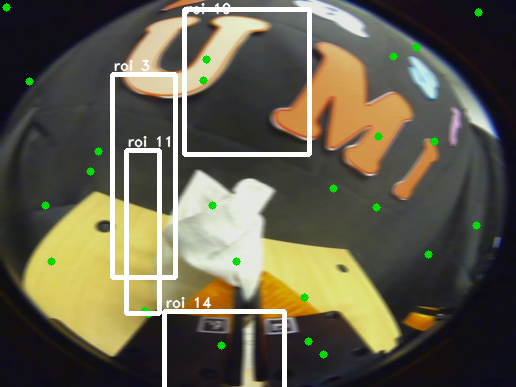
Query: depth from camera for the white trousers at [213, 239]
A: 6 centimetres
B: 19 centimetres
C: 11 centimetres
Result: C
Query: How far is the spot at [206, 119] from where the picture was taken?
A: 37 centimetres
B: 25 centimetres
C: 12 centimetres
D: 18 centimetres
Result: A
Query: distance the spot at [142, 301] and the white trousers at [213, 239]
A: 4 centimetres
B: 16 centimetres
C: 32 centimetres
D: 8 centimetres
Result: C
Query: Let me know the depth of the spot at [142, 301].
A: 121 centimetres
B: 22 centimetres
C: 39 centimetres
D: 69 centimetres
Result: B
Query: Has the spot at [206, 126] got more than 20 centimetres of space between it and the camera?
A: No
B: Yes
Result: B
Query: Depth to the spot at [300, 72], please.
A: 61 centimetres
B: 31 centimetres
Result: B
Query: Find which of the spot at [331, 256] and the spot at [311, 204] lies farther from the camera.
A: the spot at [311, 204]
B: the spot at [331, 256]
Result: B
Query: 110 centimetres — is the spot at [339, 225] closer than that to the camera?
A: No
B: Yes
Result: B
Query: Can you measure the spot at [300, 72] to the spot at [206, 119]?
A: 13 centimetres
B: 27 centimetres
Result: B
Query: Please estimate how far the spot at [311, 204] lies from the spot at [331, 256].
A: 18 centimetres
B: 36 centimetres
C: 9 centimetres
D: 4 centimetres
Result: B
